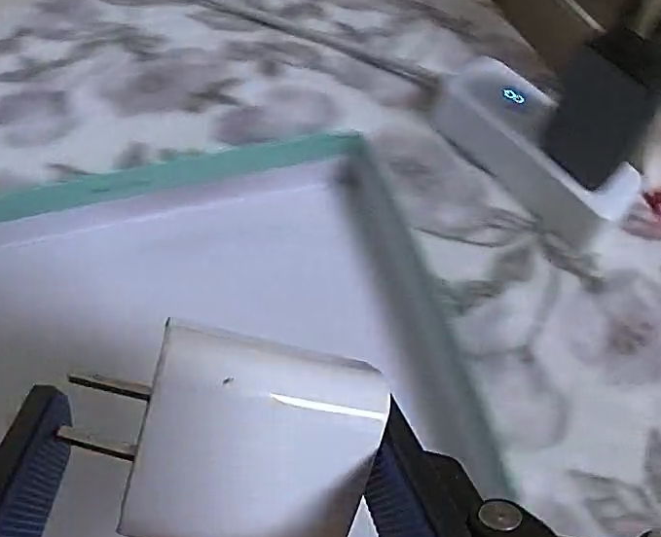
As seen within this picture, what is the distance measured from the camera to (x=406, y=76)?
13.58 inches

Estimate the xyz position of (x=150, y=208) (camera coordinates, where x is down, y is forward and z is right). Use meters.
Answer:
(-0.028, 0.267, -0.083)

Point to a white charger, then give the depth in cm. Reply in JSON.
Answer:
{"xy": [257, 470], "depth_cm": 9.9}

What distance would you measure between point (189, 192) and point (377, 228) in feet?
0.29

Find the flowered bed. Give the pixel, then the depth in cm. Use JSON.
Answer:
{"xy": [96, 61], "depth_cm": 33.7}

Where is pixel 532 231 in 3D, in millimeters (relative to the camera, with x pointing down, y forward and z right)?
(-17, 287, 102)

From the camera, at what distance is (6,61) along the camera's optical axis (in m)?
0.34

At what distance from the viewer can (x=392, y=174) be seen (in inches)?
11.78

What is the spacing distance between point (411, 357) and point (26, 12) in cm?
36.0

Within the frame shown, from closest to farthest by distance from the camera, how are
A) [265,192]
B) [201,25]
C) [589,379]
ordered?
1. [589,379]
2. [265,192]
3. [201,25]

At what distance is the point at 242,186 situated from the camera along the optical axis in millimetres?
275

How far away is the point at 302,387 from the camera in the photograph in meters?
0.10

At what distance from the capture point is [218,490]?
0.10 metres

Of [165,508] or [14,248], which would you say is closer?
[165,508]

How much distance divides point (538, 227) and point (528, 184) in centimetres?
2.2

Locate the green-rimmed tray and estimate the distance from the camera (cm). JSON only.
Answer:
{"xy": [418, 295], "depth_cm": 24.3}

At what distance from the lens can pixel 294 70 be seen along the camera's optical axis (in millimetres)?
340

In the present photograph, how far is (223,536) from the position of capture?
0.325 feet

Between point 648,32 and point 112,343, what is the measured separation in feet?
0.87

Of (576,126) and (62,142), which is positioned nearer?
(576,126)
